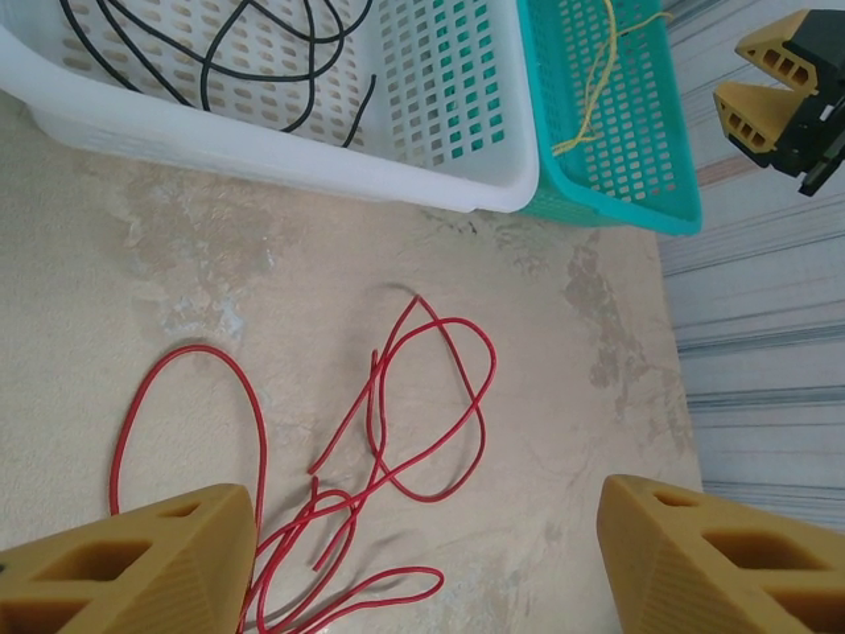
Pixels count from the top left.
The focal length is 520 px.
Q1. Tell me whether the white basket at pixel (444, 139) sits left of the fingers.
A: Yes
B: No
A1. B

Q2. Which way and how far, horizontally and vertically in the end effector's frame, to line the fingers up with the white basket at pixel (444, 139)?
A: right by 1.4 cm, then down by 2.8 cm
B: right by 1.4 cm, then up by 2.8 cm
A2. B

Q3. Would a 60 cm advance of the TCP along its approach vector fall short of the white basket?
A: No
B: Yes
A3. A

